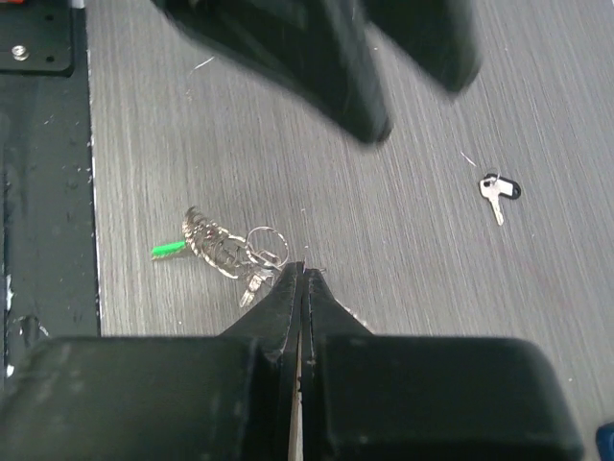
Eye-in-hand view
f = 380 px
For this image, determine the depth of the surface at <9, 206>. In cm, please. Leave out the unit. 28.3
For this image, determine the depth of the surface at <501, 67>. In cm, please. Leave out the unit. 45.9
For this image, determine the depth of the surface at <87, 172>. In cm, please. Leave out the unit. 30.5
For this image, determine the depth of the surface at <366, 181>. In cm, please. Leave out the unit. 37.2
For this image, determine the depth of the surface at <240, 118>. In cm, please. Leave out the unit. 35.2
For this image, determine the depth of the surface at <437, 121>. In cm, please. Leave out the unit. 41.3
